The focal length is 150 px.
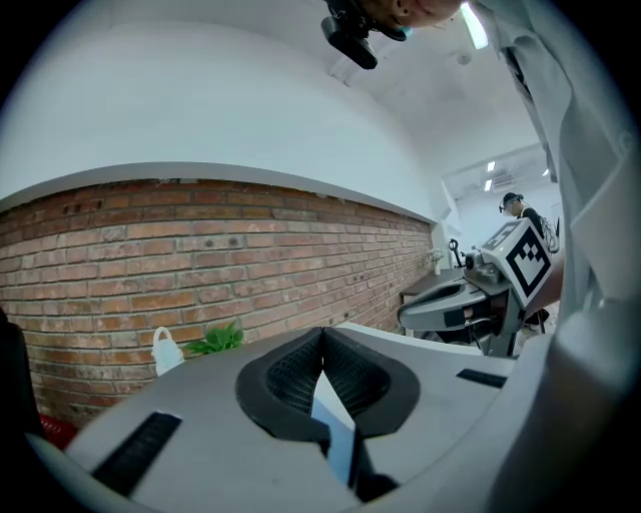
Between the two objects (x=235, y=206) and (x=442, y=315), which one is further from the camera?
(x=235, y=206)

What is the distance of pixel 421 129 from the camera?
89.07 inches

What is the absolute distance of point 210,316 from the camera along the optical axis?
434 millimetres

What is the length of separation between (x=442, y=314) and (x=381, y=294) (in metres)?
0.981

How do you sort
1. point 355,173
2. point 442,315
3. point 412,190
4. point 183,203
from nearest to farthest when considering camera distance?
point 442,315, point 183,203, point 355,173, point 412,190

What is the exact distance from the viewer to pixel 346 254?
0.869m

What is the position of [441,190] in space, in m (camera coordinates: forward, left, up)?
(2.145, -2.109, 1.106)

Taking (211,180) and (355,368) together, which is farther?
(211,180)

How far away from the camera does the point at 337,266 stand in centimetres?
81.4

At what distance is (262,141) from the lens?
1.598ft

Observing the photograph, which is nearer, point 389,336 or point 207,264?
point 207,264

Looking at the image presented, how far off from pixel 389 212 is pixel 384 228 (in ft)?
0.737

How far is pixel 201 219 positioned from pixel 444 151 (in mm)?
3645

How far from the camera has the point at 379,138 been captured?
1172 millimetres

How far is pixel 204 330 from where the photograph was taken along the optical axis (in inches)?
16.19

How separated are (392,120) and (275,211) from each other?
8.375ft

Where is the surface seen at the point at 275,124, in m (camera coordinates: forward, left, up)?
(0.529, 0.199, 0.564)

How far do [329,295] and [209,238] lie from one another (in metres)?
0.585

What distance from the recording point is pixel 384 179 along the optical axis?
1.025 metres

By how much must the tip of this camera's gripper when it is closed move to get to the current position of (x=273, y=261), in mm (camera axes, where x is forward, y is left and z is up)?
(499, 204, 22)

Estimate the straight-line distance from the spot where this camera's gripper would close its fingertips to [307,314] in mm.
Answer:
601

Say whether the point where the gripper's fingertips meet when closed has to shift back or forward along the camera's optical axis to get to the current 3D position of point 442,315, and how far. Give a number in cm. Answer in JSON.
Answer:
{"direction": "forward", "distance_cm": 2.3}

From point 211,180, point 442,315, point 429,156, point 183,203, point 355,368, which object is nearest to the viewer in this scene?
point 355,368

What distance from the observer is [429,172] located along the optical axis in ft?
7.427

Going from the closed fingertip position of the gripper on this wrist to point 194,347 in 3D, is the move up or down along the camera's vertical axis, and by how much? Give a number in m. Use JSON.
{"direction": "down", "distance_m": 0.189}

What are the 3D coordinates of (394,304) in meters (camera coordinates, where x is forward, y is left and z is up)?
(1.141, -0.598, -0.417)

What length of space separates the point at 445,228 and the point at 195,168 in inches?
123.46
